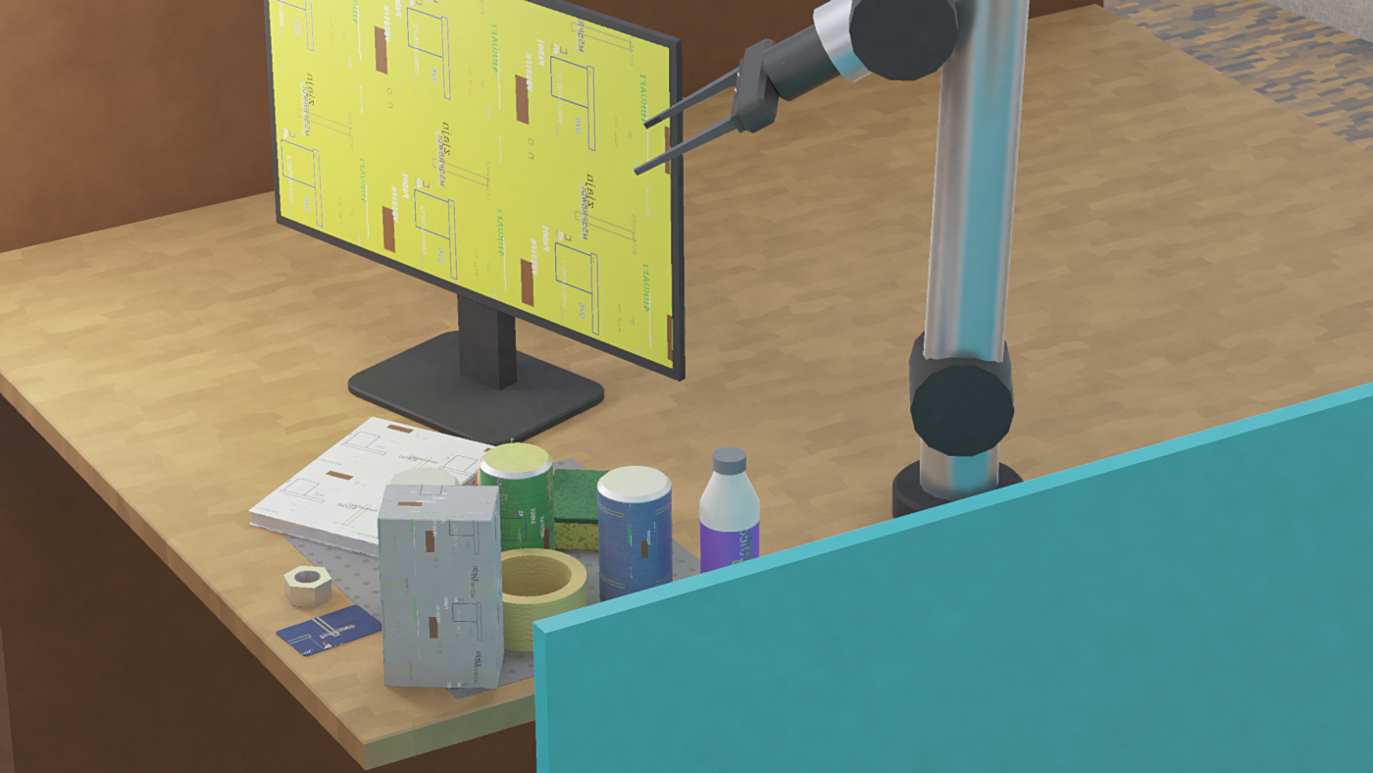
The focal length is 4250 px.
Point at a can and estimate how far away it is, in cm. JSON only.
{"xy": [634, 531], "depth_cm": 376.3}
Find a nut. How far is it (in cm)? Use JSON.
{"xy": [307, 586], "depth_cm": 382.1}
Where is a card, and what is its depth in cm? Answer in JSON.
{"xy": [330, 630], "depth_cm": 378.7}
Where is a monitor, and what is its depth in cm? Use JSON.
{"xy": [488, 188], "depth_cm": 408.6}
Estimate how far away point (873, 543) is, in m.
3.333
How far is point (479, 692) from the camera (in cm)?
368.9
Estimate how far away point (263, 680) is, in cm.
491.2
